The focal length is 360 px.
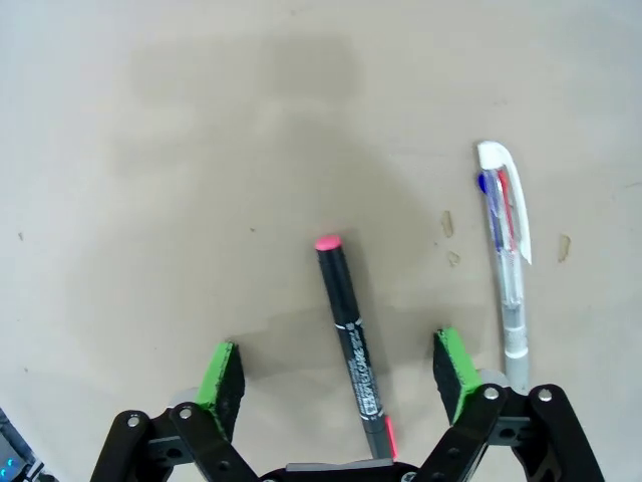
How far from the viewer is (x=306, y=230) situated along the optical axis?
0.131 m

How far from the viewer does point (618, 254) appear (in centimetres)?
13.5

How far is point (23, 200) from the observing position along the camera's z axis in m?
0.125

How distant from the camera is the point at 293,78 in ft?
0.369

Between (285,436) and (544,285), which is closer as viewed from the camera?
(544,285)

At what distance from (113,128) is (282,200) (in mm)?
71

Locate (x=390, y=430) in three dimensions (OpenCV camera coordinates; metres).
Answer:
(0.035, 0.092, 0.164)

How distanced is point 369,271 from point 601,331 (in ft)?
0.451

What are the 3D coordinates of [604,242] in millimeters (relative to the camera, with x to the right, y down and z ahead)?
(132, -2, 133)

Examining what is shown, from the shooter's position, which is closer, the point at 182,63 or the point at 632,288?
the point at 182,63

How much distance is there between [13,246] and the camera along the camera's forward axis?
5.23 inches

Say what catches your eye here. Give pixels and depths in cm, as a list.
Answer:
- counter (151, 201): 12.7 cm
- black pen (346, 321): 13.3 cm

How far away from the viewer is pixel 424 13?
104mm

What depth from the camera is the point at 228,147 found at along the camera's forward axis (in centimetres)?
12.1

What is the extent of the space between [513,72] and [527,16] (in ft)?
0.083

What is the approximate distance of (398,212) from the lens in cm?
12.9

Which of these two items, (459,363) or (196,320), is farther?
(196,320)

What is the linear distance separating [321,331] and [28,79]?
6.64 inches
